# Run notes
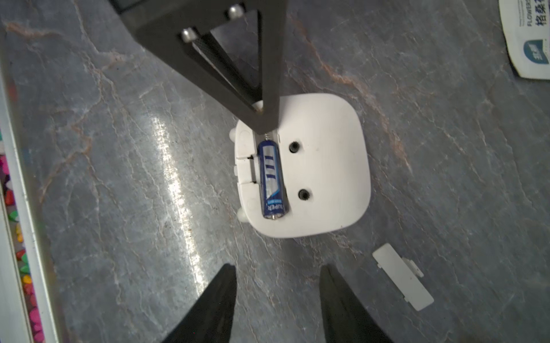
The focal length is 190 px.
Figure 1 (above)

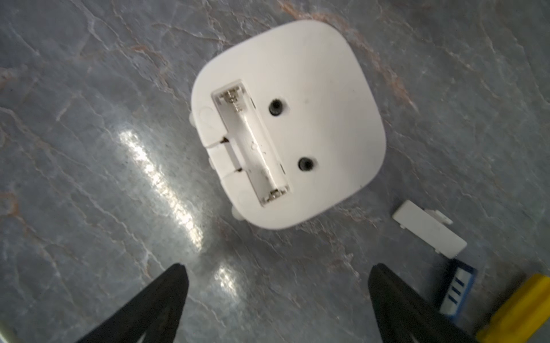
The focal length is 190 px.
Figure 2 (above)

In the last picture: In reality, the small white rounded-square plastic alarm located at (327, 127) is 0.088 m wide.
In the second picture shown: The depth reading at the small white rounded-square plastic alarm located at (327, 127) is 0.097 m.
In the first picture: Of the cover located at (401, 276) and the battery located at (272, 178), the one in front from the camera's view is the battery.
